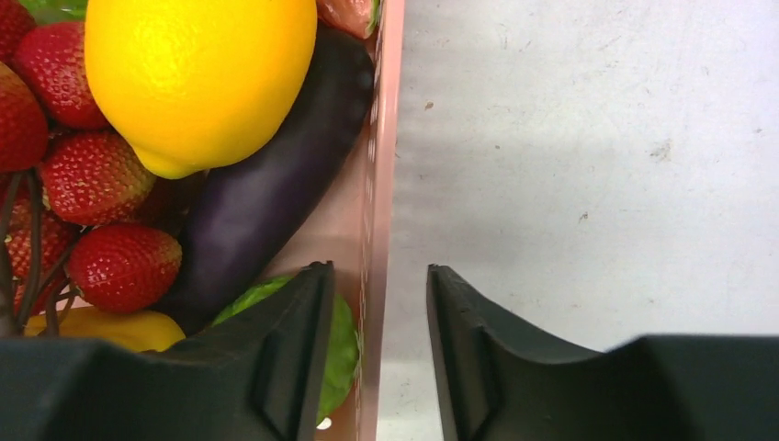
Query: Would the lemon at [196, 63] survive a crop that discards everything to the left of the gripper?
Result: no
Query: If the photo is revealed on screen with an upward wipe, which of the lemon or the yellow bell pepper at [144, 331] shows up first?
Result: the yellow bell pepper
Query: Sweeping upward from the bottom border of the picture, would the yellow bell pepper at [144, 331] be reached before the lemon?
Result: yes
